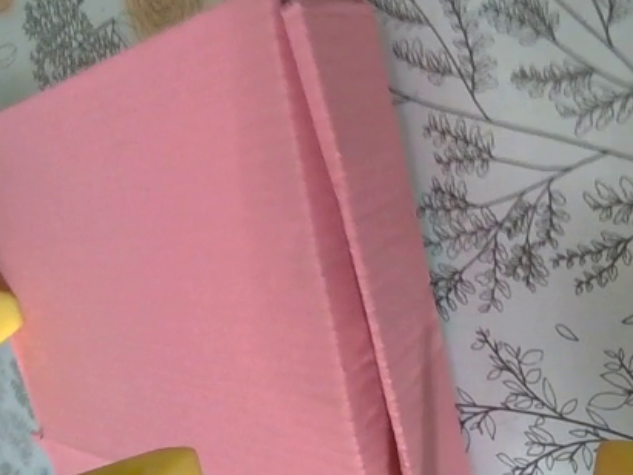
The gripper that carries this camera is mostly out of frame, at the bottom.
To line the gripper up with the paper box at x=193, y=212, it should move 50 millimeters to the left and 15 millimeters up.
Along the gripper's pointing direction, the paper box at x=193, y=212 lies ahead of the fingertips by 71 millimeters.
